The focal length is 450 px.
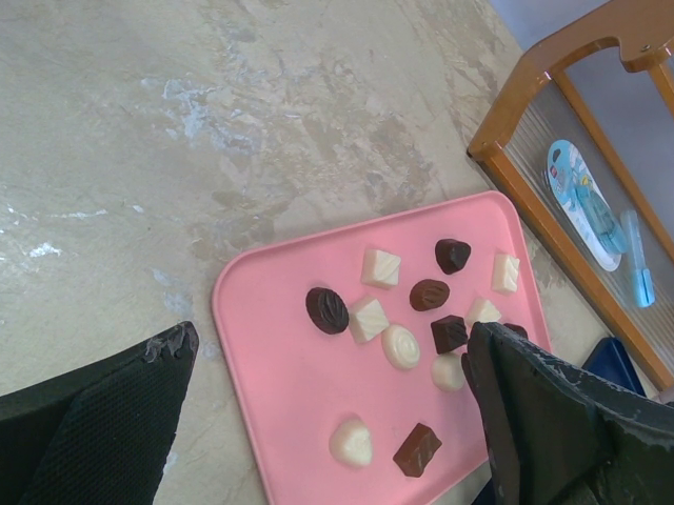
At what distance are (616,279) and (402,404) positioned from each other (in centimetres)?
32.7

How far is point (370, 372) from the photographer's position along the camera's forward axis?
1.103 feet

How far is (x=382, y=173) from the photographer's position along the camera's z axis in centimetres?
36.9

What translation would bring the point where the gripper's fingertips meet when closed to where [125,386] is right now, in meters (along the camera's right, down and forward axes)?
(-0.050, 0.004, -0.042)

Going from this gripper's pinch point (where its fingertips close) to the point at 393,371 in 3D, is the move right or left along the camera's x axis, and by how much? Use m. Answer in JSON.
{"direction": "right", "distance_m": 0.042}

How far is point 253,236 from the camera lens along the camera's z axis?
30.6 cm

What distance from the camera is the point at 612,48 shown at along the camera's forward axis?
461mm

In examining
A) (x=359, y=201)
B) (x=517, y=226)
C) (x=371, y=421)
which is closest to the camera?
(x=371, y=421)

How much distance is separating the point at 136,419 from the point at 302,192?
23.4 centimetres

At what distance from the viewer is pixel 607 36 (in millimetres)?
365

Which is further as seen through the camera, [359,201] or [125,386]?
[359,201]

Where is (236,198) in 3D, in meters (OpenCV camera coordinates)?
(-0.066, -0.036, 0.303)

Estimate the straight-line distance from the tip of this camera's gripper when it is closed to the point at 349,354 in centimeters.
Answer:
18.7

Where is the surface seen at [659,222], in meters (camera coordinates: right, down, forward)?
(0.435, -0.041, 0.579)

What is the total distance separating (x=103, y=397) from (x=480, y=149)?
15.00 inches

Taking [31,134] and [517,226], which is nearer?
[31,134]

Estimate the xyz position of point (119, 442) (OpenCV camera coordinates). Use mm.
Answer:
(-49, 43, 104)

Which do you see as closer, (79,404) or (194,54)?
(79,404)

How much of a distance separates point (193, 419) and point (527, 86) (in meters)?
0.402

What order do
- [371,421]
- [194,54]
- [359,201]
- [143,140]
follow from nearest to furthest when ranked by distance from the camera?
[143,140]
[194,54]
[371,421]
[359,201]

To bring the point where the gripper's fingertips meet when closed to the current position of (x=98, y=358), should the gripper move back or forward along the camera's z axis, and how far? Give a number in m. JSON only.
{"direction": "forward", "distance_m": 0.103}

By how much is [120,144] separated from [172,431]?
197mm

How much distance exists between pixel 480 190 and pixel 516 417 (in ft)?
1.114

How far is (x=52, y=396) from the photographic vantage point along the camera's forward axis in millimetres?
89

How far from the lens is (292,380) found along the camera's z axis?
30.5 centimetres

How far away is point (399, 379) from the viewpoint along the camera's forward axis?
34.9cm

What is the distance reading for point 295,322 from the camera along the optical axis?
0.311 meters
